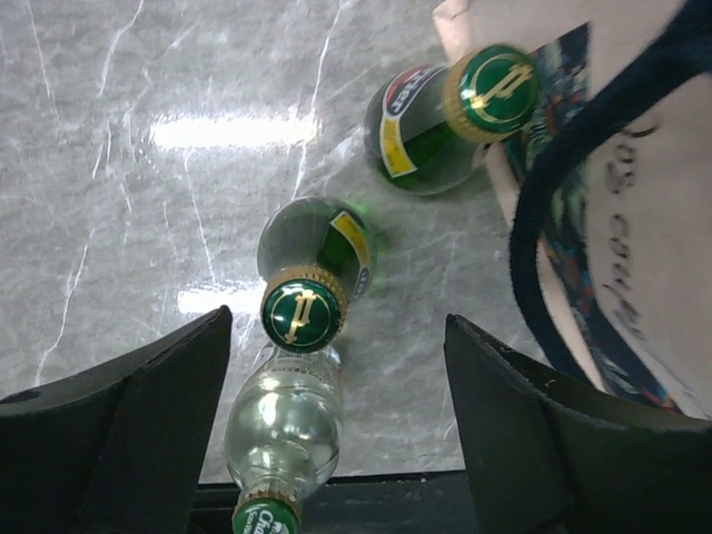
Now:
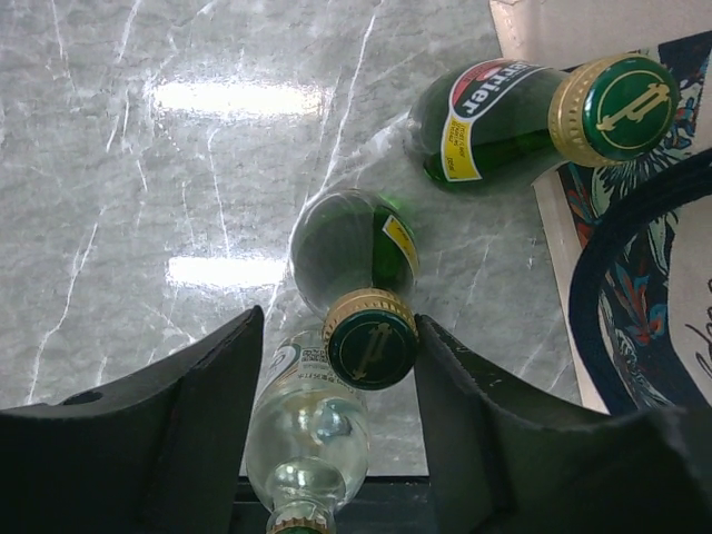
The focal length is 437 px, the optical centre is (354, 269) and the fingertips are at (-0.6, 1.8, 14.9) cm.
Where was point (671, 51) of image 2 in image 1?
[565, 43]
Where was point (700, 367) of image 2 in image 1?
[621, 323]
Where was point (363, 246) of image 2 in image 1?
[314, 238]
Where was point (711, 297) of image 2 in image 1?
[612, 254]
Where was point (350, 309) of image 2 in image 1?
[279, 281]
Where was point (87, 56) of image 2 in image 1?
[71, 93]
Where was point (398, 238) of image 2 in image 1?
[346, 230]
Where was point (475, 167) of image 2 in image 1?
[409, 160]
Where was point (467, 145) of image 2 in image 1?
[399, 140]
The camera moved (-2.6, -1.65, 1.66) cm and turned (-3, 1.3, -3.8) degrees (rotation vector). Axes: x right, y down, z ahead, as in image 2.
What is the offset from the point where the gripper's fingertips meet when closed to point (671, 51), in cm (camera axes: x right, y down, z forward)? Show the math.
Match in image 1: (565, 43)
Lens distortion: small
Without the rotation = (565, 43) rotated by (3, -1.3, 3.8) degrees = (574, 31)
Disparity in x = 574 − 671 = -97 px
Pixels from centre = 574 − 354 = 220 px
Depth = (focal length × move right − pixels from centre × move ahead) / disparity = (437 × (-2.6) − 220 × 1.66) / (-97) = (-1136.2 − 365.2) / (-97) = -1501.4 / (-97) = 15.5 cm
Right of the camera ≈ 11.4 cm
Down from the camera ≈ -7.8 cm
Offset = (right, down, depth) − fingertips = (11.4, -7.8, 15.5) − (-0.6, 1.8, 14.9) = (12.0, -9.6, 0.6) cm
Is that point where the fingertips would close? no
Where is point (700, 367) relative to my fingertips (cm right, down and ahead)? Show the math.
Match in image 1: (621, 323)
Lens distortion: small
Without the rotation = (621, 323) rotated by (3, -1.3, 3.8) degrees = (603, 316)
Disparity in x = 603 − 700 = -97 px
Pixels from centre = 603 − 354 = 249 px
Depth = (focal length × move right − pixels from centre × move ahead) / disparity = (437 × (-2.6) − 249 × 1.66) / (-97) = (-1136.2 − 413.34) / (-97) = -1549.54 / (-97) = 16.0 cm
Right of the camera = (x − centre x) × depth / focal length = (700 − 354) × 16.0 / 437 = 12.7 cm
Down from the camera = (y − centre y) × depth / focal length = (367 − 269) × 16.0 / 437 = 3.6 cm
Offset = (right, down, depth) − fingertips = (12.7, 3.6, 16.0) − (-0.6, 1.8, 14.9) = (13.3, 1.8, 1.1) cm
Is that point where the fingertips would close? no
